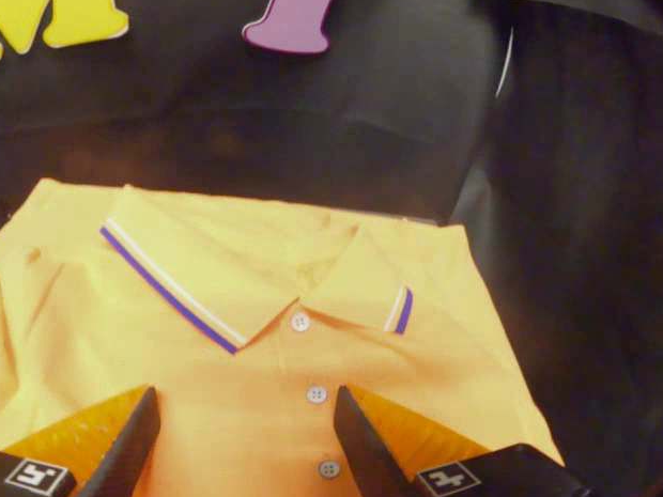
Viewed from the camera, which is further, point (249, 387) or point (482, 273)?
point (482, 273)

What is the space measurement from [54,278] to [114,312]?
49mm

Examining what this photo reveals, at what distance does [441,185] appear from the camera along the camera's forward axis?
61.7 centimetres

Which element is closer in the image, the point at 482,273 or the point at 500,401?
the point at 500,401

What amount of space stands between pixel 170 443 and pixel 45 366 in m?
0.073

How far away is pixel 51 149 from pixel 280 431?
68.8 cm

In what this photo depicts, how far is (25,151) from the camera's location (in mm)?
450

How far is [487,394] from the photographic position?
156 millimetres

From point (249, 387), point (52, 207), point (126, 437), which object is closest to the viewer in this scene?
point (126, 437)

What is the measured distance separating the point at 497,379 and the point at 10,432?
0.246 metres

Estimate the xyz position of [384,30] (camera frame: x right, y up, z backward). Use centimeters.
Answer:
(11.8, 42.2, -46.8)

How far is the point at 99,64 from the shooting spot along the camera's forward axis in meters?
0.394

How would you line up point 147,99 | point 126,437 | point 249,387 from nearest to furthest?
point 126,437 → point 249,387 → point 147,99

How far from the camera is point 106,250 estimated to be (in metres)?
0.179

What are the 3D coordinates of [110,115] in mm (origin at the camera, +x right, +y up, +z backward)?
(-372, 279, -473)

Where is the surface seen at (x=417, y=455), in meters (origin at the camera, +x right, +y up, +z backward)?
(0.032, -0.074, -0.088)

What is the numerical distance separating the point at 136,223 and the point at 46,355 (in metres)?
0.100

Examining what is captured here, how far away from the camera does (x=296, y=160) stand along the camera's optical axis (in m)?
0.631

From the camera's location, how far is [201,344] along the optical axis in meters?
0.147

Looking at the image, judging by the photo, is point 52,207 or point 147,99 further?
point 147,99

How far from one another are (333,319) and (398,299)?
40mm

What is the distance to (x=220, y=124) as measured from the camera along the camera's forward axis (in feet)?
1.822

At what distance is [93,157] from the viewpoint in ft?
1.696
